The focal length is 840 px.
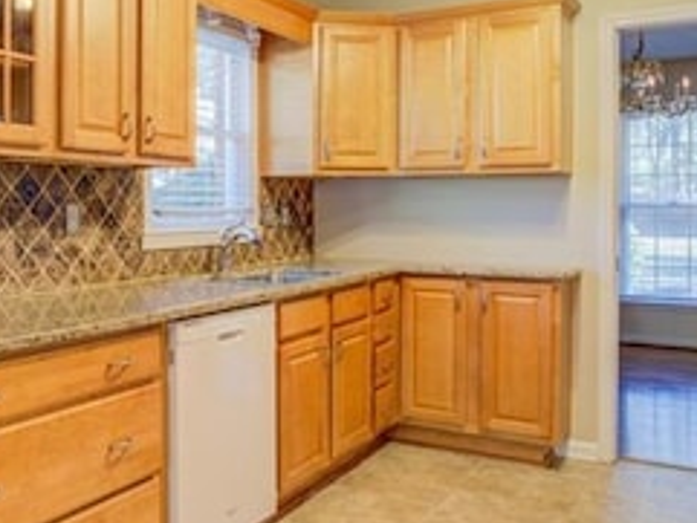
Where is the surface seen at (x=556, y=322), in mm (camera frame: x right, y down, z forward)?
(920, 286, 4144)

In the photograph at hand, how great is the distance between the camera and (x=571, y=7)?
4.29 m

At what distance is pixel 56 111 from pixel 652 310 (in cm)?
690

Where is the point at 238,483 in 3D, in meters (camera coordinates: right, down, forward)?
(-0.40, 0.78, 2.92)

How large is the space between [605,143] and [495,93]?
0.57 metres

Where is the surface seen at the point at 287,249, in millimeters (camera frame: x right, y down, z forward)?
(-358, -62, 4642)

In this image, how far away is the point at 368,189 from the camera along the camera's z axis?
4860mm

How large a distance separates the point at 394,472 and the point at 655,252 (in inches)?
199

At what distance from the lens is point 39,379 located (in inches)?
79.6

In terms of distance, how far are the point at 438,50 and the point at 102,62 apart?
213cm

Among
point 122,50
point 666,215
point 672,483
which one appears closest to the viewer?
point 122,50

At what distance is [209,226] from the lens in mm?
3933

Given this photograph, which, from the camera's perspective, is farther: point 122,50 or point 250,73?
point 250,73

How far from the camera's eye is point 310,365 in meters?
3.47

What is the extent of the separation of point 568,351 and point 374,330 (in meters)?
0.99

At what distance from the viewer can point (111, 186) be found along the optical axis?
127 inches

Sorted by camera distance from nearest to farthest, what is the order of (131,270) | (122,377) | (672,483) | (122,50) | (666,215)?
(122,377), (122,50), (131,270), (672,483), (666,215)

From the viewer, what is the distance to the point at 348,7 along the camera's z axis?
490 cm

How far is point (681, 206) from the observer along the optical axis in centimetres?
818

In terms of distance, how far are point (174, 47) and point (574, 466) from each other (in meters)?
2.73

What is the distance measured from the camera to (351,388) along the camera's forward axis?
3.85 m

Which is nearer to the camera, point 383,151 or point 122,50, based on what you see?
point 122,50

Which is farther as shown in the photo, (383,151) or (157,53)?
(383,151)
